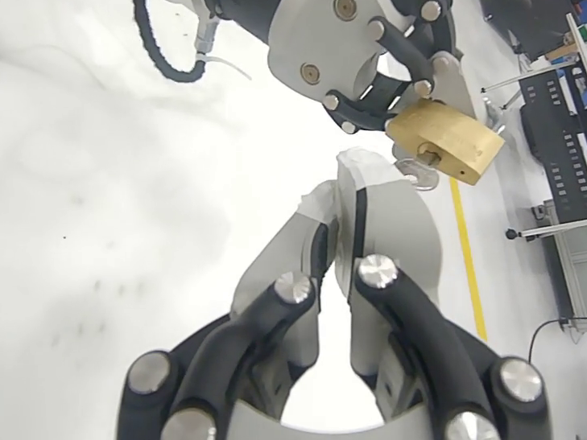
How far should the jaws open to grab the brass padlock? 2.9 cm, roughly.
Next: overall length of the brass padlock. 4.8 cm or so.
